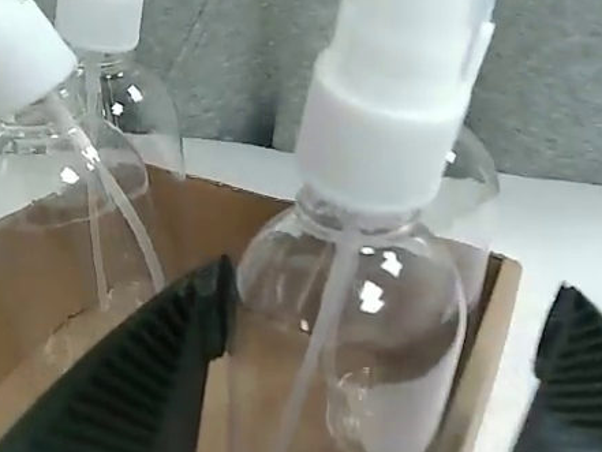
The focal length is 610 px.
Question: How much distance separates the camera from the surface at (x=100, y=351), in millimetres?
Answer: 101

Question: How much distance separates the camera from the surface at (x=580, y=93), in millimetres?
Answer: 306

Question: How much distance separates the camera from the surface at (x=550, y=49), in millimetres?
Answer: 297

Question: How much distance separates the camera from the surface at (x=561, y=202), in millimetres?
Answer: 325

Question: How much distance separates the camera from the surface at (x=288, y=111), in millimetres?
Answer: 354

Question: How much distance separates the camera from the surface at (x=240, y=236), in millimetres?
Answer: 221

